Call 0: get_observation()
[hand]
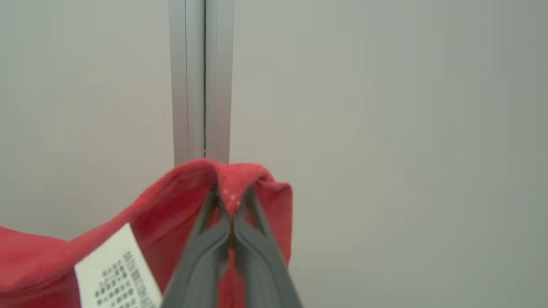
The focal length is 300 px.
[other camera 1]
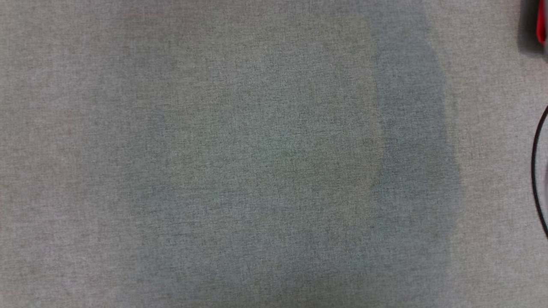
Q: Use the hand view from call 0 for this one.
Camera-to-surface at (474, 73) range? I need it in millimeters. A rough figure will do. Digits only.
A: 336
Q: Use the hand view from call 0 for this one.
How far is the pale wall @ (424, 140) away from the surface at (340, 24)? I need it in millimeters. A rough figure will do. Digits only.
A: 157
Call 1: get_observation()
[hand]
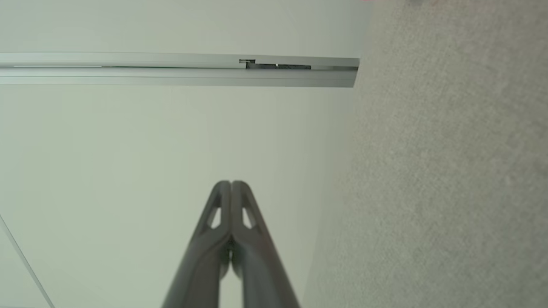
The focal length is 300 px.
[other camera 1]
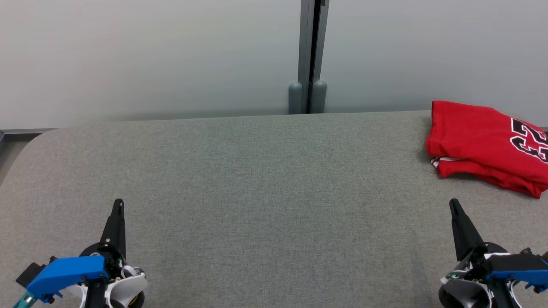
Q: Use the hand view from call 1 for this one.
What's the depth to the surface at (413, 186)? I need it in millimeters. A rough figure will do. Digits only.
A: 241
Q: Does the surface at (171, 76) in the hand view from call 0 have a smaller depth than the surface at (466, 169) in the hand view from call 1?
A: no
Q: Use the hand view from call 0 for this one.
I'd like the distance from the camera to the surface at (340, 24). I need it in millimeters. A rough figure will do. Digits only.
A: 331
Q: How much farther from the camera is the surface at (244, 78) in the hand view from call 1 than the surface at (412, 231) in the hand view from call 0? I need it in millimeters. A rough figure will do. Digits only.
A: 294
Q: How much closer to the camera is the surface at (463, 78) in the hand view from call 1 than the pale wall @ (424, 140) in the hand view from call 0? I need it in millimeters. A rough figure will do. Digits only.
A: 156
